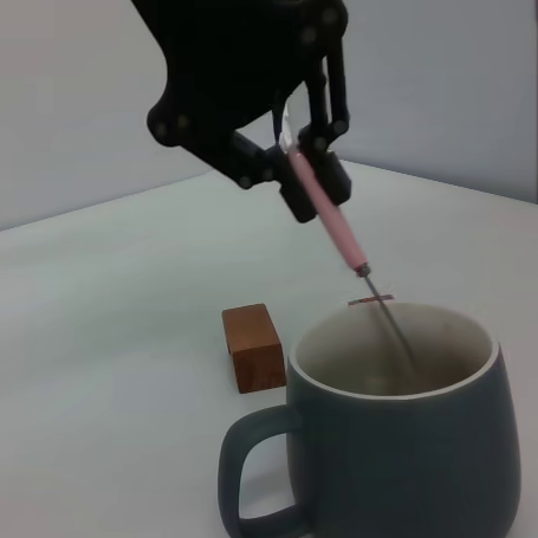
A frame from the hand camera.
After rotating the image 360 degrees, is the block seen at (254, 348) on the left or right of the cup?
a: right
b: left

b

A time-of-flight sensor at the camera times light round trips. Which gives the longer round trip: the block seen at (254, 348) or the cup?
a: the cup
b: the block

b

If the image's left-right axis were kept as is, which side of the block seen at (254, 348) would the cup be on: left or right?
a: right
b: left

a

If you crop this photo a little at a time from the bottom edge, which of the cup or the block seen at (254, 348) gets cut off first?
a: the cup
b: the block

a

